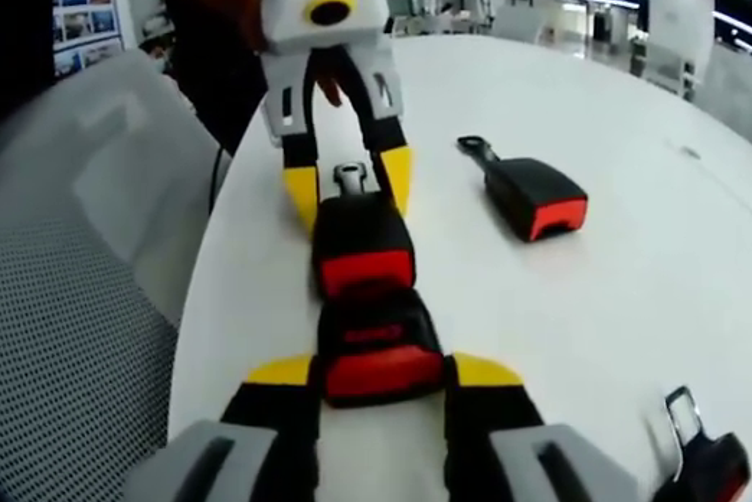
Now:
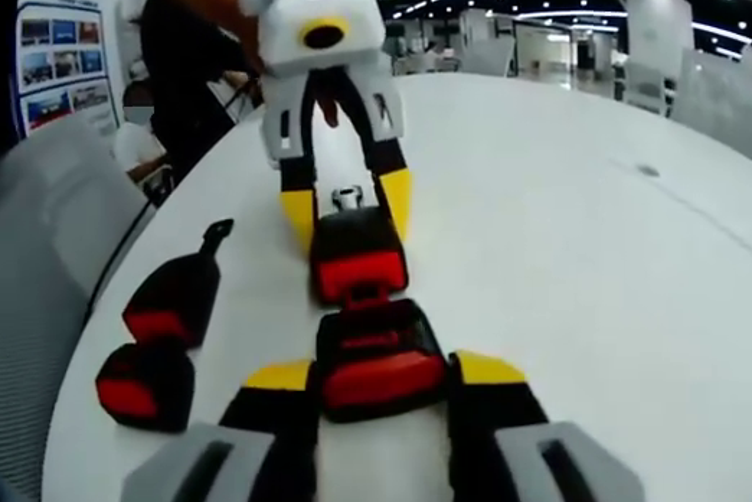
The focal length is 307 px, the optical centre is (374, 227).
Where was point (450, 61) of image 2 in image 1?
[466, 23]
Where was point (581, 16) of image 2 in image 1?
out of view
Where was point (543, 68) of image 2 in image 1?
[558, 36]
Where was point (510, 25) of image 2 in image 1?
out of view
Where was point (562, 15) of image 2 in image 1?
out of view
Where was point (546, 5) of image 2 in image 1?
out of view
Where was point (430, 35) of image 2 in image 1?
out of view
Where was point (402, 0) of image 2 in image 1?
out of view
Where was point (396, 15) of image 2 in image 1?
out of view
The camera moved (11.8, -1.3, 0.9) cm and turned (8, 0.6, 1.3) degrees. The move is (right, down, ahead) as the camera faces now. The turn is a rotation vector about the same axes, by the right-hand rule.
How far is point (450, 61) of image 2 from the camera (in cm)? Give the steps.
Match in image 1: (466, 23)
Lens distortion: too large to triangulate
Estimated depth ≈ 431.5 cm
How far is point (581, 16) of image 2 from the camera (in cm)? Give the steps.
Match in image 1: out of view, so can't triangulate
Estimated depth ≈ 356.6 cm
